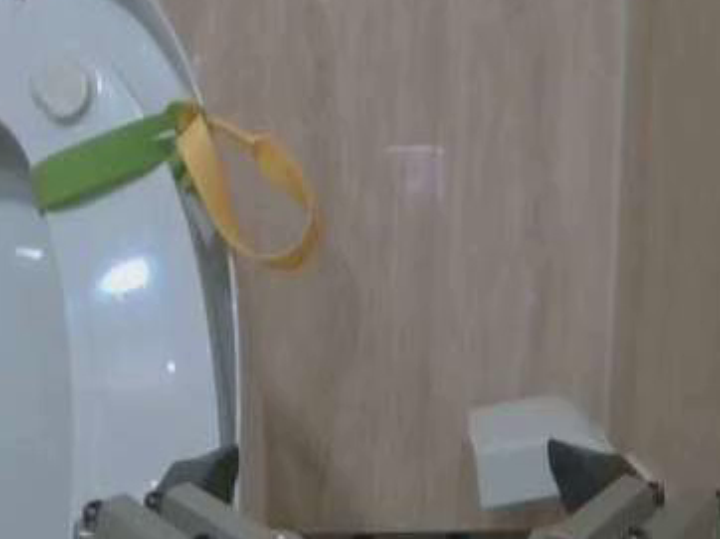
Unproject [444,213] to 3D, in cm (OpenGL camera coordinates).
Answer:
(8.0, 4.0, -60.8)

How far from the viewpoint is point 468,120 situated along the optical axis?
608 millimetres

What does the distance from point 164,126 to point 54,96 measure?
0.230 feet

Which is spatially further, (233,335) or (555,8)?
(555,8)

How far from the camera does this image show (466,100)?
0.61 meters

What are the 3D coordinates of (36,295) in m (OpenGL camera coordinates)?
(-0.189, -0.011, -0.380)

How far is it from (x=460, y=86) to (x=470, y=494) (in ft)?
0.94

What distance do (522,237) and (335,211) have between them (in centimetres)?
17.7

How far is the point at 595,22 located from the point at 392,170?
21.6 cm

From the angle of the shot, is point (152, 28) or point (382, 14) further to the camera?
point (382, 14)

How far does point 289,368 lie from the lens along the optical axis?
622mm

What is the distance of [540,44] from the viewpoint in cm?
60.2

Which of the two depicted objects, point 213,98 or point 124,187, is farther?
point 213,98

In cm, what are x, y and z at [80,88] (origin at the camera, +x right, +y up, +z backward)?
(-15.5, 7.6, -35.9)

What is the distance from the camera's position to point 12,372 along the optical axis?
1.242ft

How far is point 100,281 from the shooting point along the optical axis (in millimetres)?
330

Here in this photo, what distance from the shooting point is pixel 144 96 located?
1.186 ft

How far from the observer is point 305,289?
24.62 inches

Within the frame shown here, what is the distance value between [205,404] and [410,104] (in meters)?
0.37

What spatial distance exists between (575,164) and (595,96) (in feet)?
0.17

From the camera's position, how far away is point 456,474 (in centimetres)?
60.1
